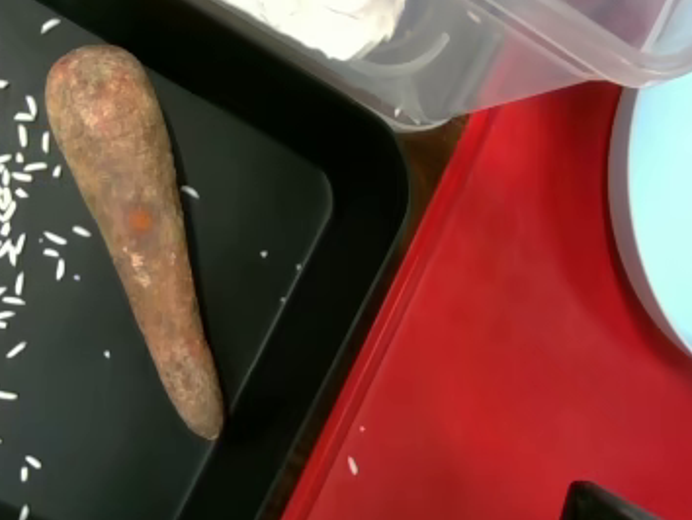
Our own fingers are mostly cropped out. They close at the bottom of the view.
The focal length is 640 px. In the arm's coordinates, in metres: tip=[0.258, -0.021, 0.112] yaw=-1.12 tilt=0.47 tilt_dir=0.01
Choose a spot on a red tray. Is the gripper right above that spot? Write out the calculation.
Red tray: pixel (524, 390)
Spot straight below the gripper: (178, 387)
Offset right in the picture ≈ 0.135 m
Offset up in the picture ≈ -0.008 m
Picture right, in the arm's axes = (cos(yaw), sin(yaw)) = (cos(-1.12), sin(-1.12)) = (0.436, -0.900)
Picture up, in the arm's axes = (-sin(yaw), cos(yaw)) = (0.900, 0.436)
Move = offset right × picture right + offset up × picture up = 0.135 × (0.436, -0.900) + (-0.008) × (0.900, 0.436) = (0.052, -0.125) m
New position = tip + move = (0.258, -0.021) + (0.052, -0.125) = (0.310, -0.146) m
Length of the move = √(0.052² + (-0.125)²) = 0.135 m
Lined up (within 0.02 m)? 0.135 ≥ 0.02, so no
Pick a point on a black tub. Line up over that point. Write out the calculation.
Black tub: pixel (143, 495)
Spot straight below the gripper: (178, 387)
Offset right in the picture ≈ -0.009 m
Offset up in the picture ≈ -0.040 m
Picture right, in the arm's axes = (cos(yaw), sin(yaw)) = (cos(-1.12), sin(-1.12)) = (0.436, -0.900)
Picture up, in the arm's axes = (-sin(yaw), cos(yaw)) = (0.900, 0.436)
Move = offset right × picture right + offset up × picture up = -0.009 × (0.436, -0.900) + (-0.040) × (0.900, 0.436) = (-0.040, -0.009) m
New position = tip + move = (0.258, -0.021) + (-0.040, -0.009) = (0.218, -0.030) m
Length of the move = √((-0.040)² + (-0.009)²) = 0.041 m
Lined up to begin with (within 0.02 m)? 0.041 ≥ 0.02, so no
